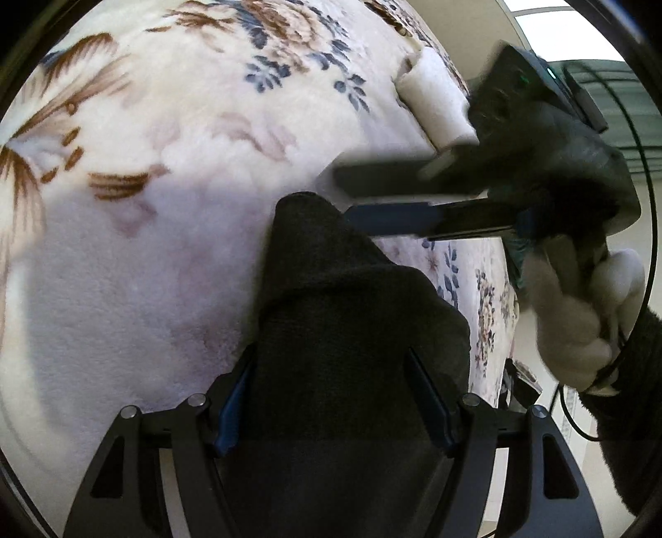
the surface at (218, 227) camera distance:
9 cm
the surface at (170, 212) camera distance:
8 cm
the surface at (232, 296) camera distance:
9 cm
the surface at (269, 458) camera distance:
7 cm
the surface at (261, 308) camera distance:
10 cm
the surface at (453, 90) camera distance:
28 cm
